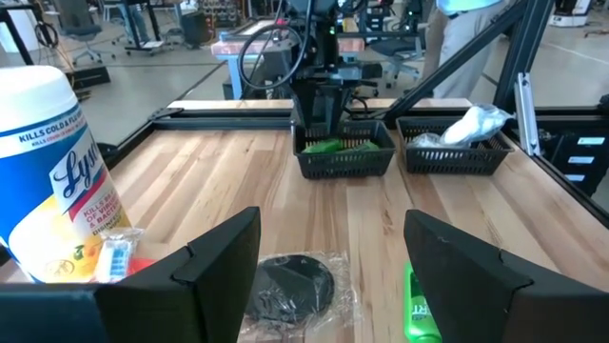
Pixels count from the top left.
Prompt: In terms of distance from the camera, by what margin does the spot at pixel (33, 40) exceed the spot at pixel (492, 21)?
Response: 3044 mm

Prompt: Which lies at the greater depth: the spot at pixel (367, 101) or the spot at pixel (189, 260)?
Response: the spot at pixel (367, 101)

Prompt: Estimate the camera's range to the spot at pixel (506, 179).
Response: 469 mm

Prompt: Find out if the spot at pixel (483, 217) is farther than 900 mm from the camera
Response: no

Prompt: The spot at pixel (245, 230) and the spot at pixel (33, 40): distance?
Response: 4965 mm

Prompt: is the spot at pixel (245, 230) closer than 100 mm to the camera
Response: yes

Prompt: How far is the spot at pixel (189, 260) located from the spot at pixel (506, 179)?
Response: 521 mm

